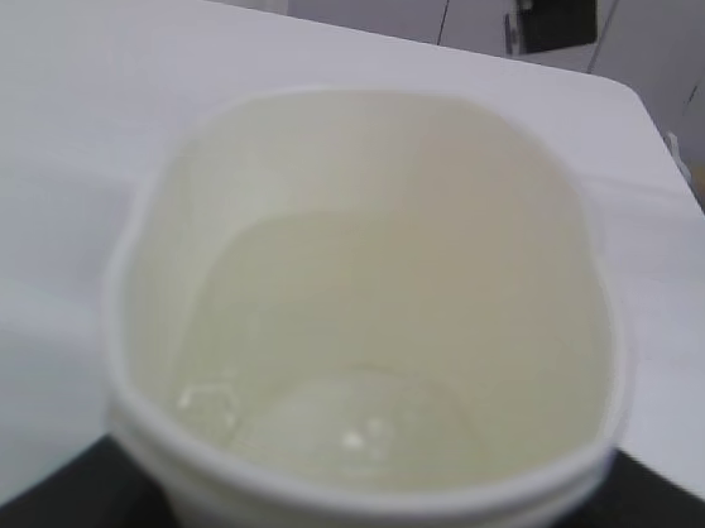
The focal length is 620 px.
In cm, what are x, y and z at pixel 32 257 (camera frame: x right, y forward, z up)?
(-11.9, 23.0, 0.3)

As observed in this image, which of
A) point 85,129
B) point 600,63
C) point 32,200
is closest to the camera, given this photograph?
point 32,200

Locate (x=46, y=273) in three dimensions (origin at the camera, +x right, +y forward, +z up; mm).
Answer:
(-111, 224, -3)

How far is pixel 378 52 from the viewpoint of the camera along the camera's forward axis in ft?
1.48

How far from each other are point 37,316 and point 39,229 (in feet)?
0.16

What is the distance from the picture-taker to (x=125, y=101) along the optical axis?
1.104 ft

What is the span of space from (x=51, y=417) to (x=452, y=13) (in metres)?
1.29

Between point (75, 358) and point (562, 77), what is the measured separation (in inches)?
15.50

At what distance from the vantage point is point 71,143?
0.970 ft

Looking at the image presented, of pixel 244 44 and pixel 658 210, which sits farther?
pixel 244 44

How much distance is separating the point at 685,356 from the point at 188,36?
0.36m

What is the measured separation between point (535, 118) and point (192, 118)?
211 millimetres

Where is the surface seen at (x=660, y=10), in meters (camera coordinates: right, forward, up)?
(0.585, 1.187, 0.483)

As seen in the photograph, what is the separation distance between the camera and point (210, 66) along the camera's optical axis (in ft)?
1.28

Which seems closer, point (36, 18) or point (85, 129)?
point (85, 129)

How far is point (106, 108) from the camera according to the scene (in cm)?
32.7

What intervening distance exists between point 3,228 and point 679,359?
26.1 cm

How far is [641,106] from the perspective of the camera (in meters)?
0.43

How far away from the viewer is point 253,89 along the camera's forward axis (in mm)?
372

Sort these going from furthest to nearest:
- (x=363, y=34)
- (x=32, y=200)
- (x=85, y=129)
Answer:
1. (x=363, y=34)
2. (x=85, y=129)
3. (x=32, y=200)

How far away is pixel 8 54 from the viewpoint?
0.36 metres

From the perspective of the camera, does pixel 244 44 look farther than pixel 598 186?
Yes

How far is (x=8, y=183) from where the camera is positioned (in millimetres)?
262
